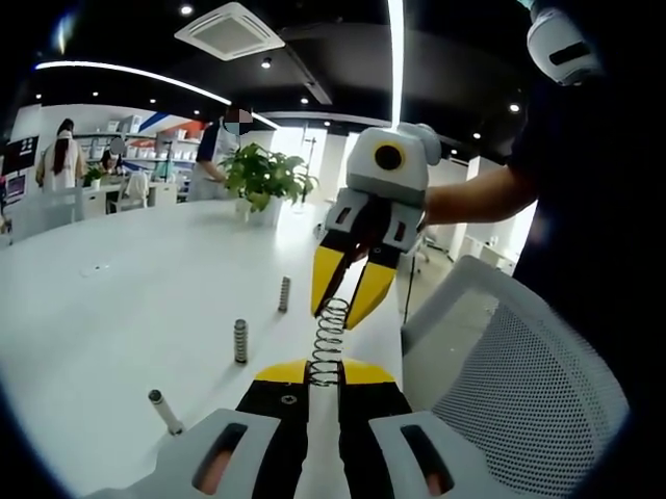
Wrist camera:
the point at (264,244) distance from the point at (272,160) (meters) = 0.37
camera depth of the point at (276,381) (meters) = 0.08
the point at (145,193) distance from viewpoint (meters) = 1.79
